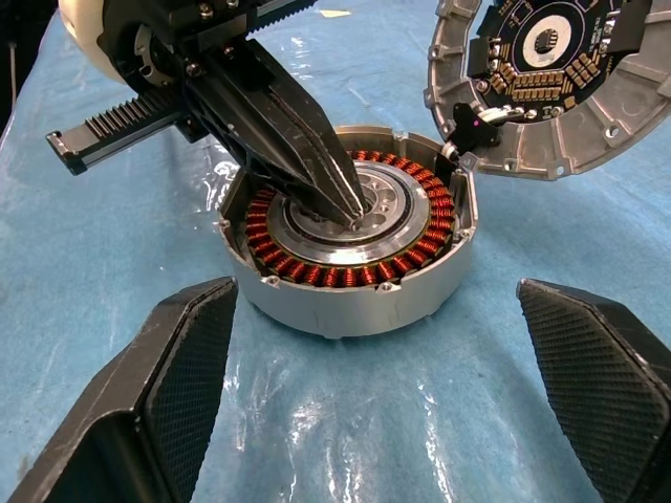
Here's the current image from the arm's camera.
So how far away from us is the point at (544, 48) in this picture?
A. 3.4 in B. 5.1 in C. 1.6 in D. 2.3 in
B
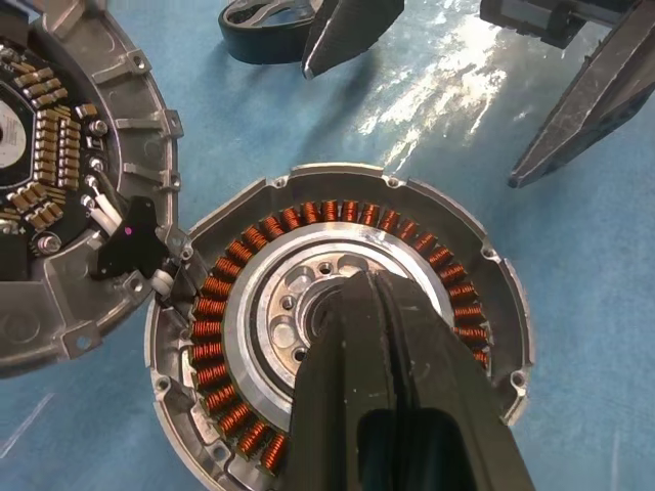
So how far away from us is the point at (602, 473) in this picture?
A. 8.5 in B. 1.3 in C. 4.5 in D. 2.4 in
C
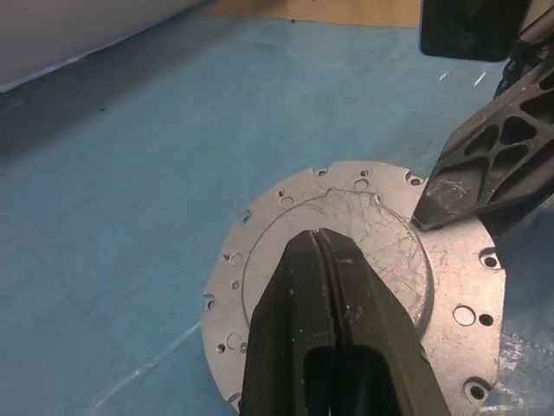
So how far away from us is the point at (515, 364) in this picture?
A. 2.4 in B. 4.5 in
B
